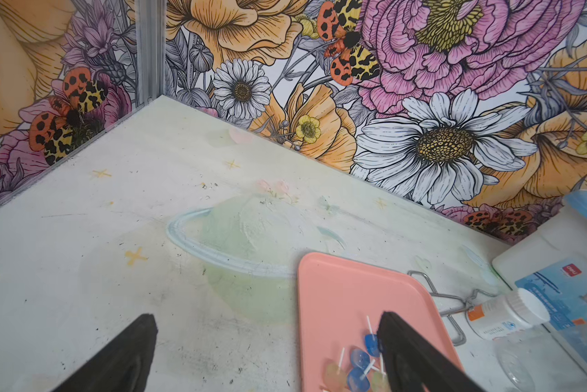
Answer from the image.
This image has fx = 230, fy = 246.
Is the lid at (525, 302) sitting left or right of the fingertips? Reply in plain English.
That's right.
Is the pink tray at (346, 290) at a distance of less than 10 cm from the tips of the gripper fingers? Yes or no?
No
How much farther forward along the approach axis is the lid at (525, 302) than the fingertips, in centimeters? Reply in plain English.
Approx. 15.1 cm.
